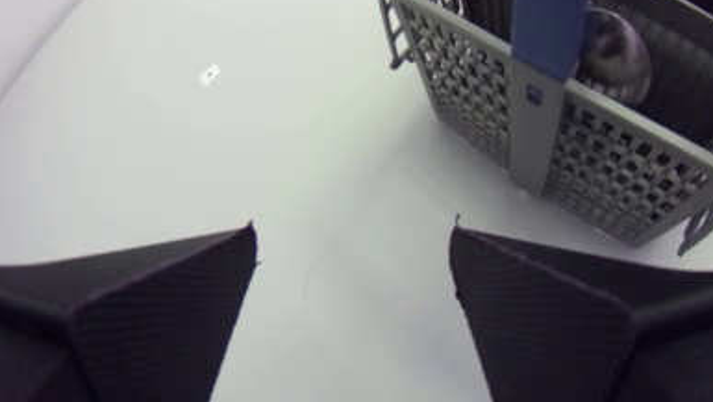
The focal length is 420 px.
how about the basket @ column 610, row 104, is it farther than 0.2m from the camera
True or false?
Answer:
False
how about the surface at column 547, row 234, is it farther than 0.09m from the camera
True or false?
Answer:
True
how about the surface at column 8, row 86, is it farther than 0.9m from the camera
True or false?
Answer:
False
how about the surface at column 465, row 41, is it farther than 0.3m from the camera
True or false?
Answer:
False
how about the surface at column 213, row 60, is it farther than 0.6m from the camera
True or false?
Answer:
False
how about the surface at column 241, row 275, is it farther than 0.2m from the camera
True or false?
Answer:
False
